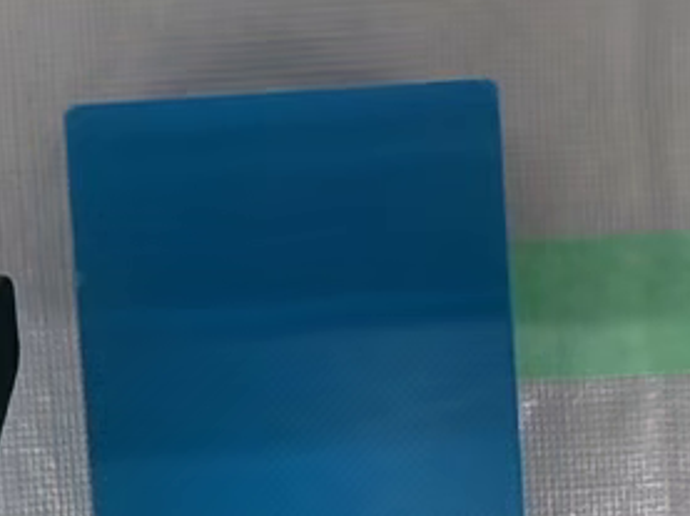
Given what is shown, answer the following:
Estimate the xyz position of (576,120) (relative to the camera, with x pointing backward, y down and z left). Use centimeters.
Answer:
(-13.0, -1.8, -3.0)

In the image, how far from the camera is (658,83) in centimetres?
13.1

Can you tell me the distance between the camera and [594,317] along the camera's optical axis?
0.438 ft

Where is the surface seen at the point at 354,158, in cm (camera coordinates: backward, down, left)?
(-9.7, -1.0, -0.1)

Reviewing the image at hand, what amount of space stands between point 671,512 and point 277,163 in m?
0.079

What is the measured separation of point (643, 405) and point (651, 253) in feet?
0.067

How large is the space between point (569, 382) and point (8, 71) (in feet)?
0.277

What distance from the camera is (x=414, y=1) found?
4.96 inches

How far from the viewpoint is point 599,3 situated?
0.421ft

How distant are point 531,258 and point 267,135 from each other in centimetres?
5.0

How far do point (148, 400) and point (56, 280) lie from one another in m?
0.036

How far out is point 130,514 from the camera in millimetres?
98

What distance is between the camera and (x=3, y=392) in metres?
0.102

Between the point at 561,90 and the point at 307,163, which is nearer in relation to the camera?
the point at 307,163

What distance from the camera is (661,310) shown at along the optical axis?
0.441 ft

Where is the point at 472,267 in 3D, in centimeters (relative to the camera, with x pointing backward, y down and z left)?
(-9.9, 0.1, -1.2)

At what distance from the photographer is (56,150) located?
124mm

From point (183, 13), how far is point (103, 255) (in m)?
0.042

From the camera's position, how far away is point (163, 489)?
9.8 centimetres
